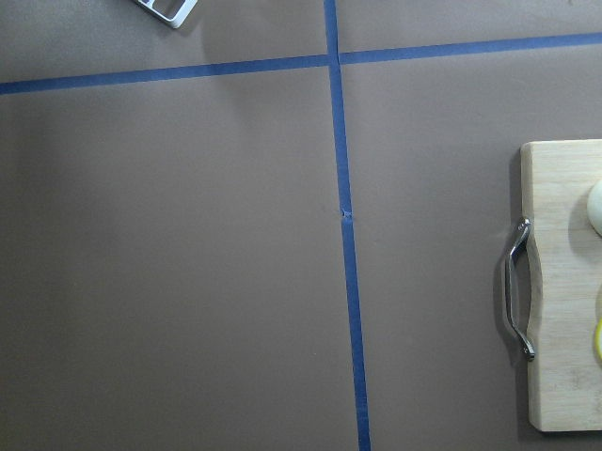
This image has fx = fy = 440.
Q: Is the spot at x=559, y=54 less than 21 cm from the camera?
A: no
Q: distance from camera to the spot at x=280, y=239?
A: Its depth is about 36.7 cm.
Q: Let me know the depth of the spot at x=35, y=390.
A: Roughly 37.0 cm.
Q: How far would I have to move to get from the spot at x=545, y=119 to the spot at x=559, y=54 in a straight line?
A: Estimated: 5.6 cm.
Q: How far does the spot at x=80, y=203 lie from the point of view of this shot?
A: Depth: 37.0 cm.
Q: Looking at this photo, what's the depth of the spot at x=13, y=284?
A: Estimated at 37.0 cm.
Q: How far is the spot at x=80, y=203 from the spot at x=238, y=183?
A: Straight line: 13.5 cm.
